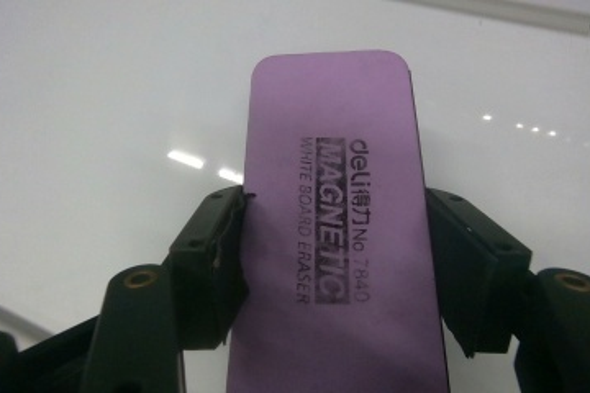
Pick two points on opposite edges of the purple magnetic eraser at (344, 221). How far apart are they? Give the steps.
Real span ~ 4.3 cm
Endpoints: (245, 221), (426, 221)
Span in the image = 426 - 245 = 181 px
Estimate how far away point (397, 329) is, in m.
0.075
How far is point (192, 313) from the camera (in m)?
0.071
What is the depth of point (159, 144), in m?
0.179
